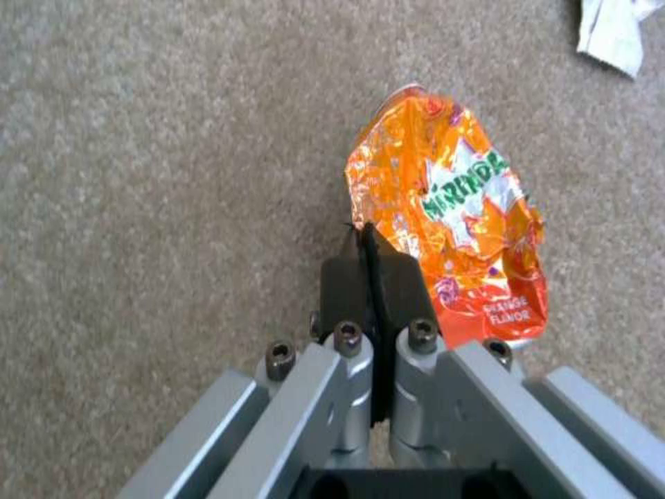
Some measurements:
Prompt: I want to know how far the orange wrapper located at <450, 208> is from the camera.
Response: Approx. 15.3 cm

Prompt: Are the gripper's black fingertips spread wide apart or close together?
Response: The black fingertips are close together, nearly shut.

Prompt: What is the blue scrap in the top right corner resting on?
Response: The scrap there is white, not blue; it's on the speckled floor.

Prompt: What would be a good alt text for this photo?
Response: A robot gripper reaches toward a crushed, shiny orange drink container on a speckled floor.

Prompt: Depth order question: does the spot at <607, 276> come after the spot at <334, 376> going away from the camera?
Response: Yes

